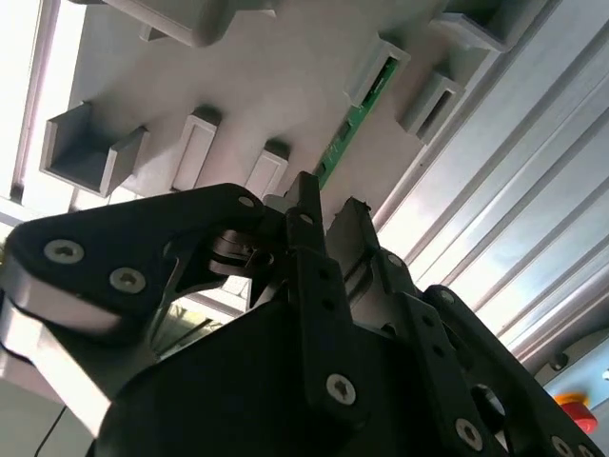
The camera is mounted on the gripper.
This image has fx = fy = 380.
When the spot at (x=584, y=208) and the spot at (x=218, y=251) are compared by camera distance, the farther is the spot at (x=584, y=208).
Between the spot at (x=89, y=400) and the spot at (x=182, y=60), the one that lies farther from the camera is the spot at (x=182, y=60).
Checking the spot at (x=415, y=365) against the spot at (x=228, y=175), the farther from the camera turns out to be the spot at (x=228, y=175).
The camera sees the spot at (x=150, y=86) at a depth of 22.0 centimeters.
